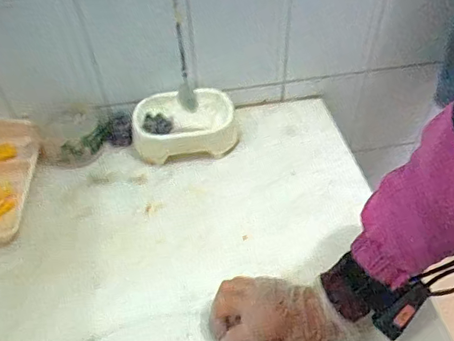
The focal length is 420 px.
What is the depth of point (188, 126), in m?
0.65
